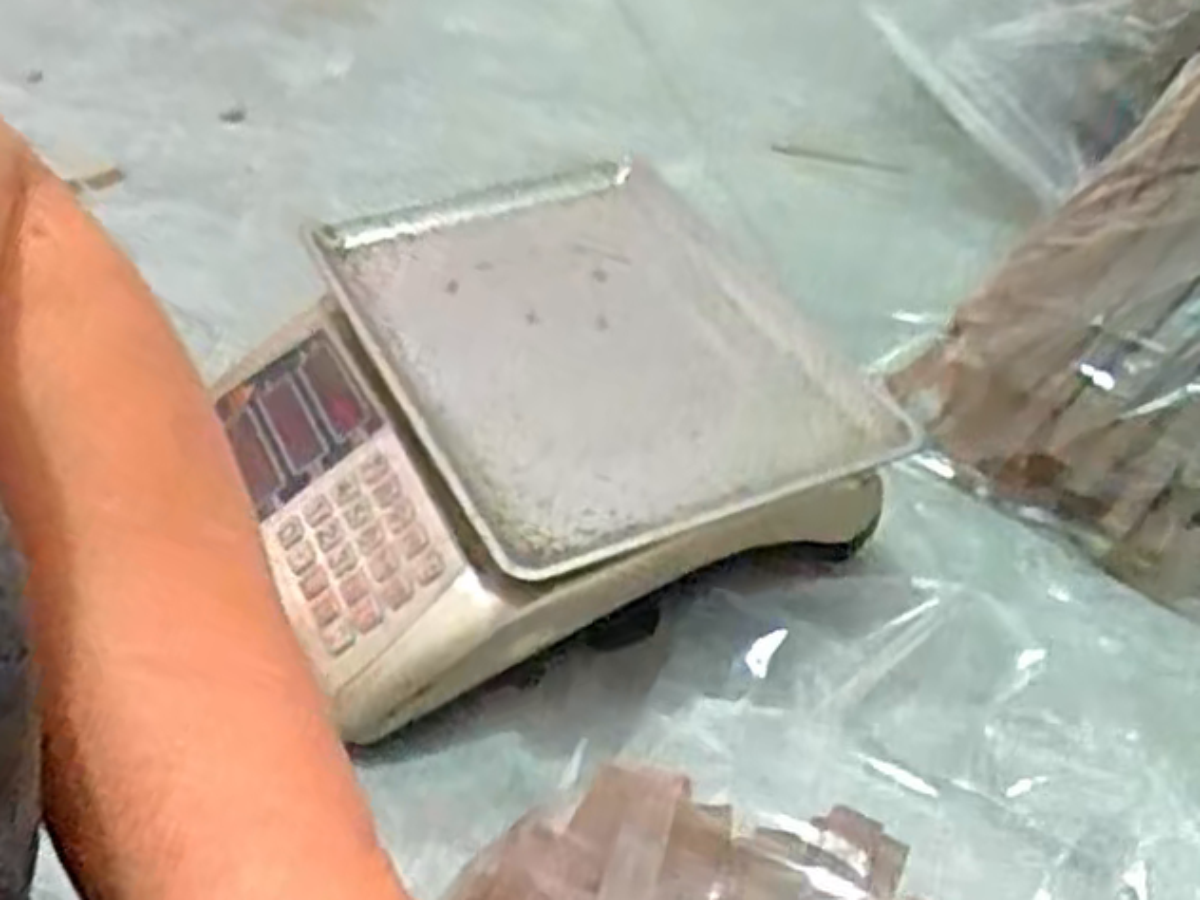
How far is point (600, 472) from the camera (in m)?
0.709
